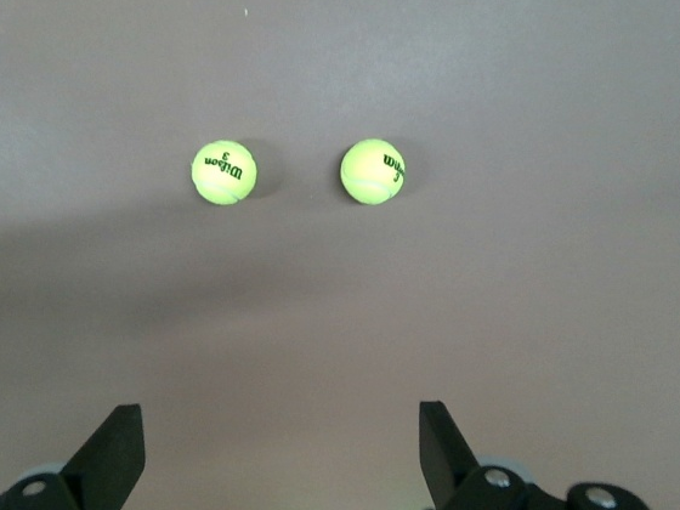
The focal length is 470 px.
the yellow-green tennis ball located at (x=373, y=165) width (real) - 6 centimetres
